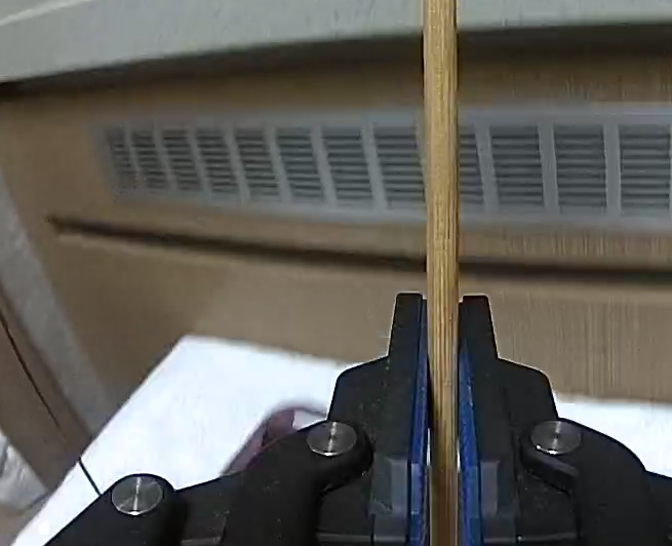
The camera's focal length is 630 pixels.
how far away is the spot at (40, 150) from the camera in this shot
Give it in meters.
0.578 meters
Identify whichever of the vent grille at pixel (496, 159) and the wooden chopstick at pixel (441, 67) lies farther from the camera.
the vent grille
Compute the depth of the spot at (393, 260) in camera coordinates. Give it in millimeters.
462 millimeters
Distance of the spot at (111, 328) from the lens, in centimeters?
70.6 centimeters
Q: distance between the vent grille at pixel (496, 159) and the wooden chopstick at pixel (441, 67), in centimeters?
26.6 centimeters
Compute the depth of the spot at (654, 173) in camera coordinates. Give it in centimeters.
31.6 centimeters
